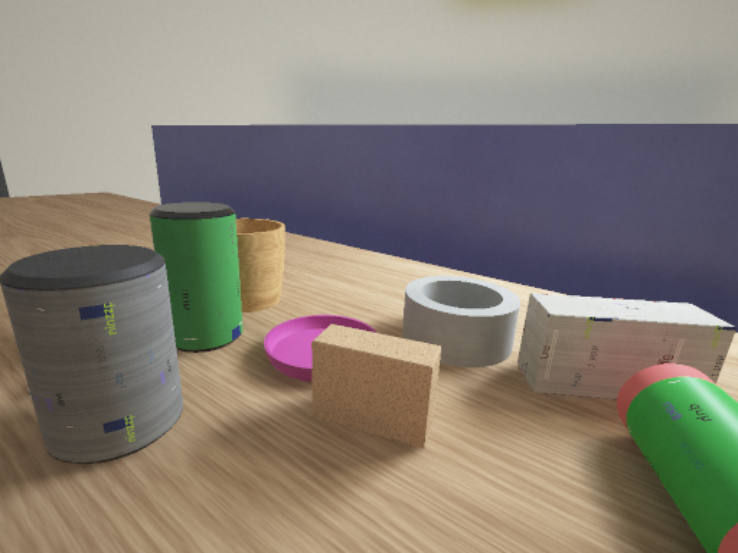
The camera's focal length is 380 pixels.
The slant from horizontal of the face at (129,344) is 90 degrees.
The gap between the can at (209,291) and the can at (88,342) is 2.0 in.
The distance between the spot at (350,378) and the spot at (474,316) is 5.0 in.
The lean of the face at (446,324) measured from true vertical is 0 degrees.
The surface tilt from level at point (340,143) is 90 degrees.
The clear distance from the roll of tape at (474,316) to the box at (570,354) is 0.4 in.
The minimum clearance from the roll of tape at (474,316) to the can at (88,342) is 7.5 in.
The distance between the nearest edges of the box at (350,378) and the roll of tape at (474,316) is 3.1 in.
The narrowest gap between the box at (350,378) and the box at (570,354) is 3.6 in.
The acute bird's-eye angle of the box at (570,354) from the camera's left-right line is 5 degrees.
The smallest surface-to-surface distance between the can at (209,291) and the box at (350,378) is 4.5 in.
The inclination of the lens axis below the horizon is 18 degrees.
